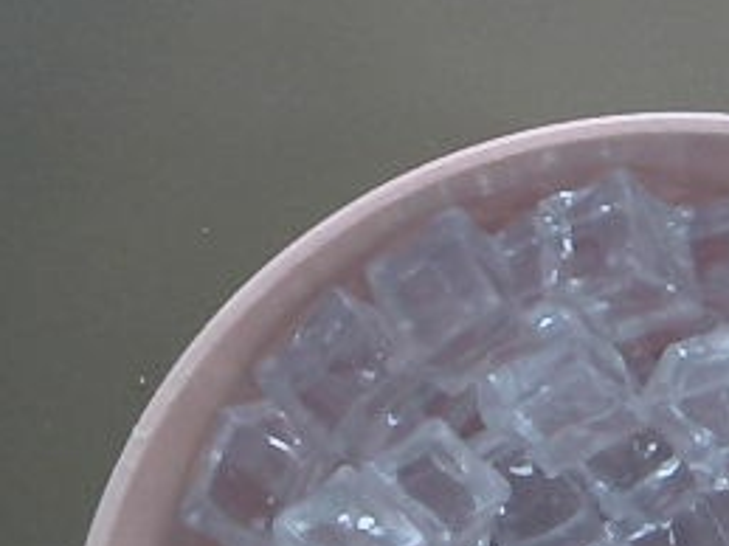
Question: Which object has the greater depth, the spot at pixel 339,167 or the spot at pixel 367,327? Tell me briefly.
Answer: The spot at pixel 339,167 is more distant.

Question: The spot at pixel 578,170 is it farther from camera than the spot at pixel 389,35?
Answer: no

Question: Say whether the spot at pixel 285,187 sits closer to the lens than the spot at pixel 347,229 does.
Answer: no

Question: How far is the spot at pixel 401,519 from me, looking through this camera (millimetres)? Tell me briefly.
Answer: 241mm from the camera.

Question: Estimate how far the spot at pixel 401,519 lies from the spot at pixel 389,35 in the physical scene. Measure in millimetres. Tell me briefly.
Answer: Looks like 125mm.

